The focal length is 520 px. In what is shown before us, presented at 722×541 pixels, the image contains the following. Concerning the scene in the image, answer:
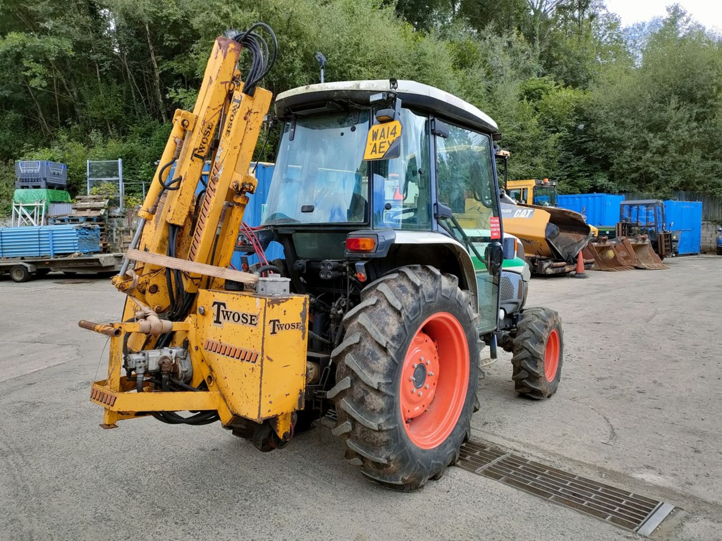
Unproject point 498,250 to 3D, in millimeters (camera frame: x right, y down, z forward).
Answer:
(1126, -164, 4276)

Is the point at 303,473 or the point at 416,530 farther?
the point at 303,473

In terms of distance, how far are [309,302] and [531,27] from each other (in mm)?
36788

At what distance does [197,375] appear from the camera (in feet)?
9.60

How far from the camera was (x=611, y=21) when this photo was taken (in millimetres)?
37406

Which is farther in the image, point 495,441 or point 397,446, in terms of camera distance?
point 495,441

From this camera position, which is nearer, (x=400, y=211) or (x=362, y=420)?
(x=362, y=420)

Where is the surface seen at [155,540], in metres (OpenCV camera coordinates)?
(-1.03, 1.36, 2.64)

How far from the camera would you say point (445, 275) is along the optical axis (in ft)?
11.0

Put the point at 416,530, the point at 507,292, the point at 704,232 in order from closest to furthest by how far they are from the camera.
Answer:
the point at 416,530 < the point at 507,292 < the point at 704,232

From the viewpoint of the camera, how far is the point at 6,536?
2695mm

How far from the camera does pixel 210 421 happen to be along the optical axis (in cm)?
303

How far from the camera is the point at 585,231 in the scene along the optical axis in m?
15.8

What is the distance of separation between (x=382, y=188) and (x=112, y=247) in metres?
14.3

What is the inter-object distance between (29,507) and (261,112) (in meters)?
2.63

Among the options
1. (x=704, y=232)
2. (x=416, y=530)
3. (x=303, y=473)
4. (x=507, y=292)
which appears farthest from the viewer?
(x=704, y=232)

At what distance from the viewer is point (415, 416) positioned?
10.8ft

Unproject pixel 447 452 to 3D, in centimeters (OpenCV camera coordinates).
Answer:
(54, 114, 327)

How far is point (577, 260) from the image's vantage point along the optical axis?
15.7 meters

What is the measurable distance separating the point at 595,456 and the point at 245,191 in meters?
2.97

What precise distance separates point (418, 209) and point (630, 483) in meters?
2.19

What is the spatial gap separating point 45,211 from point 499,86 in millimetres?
18984

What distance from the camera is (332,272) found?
11.1 ft
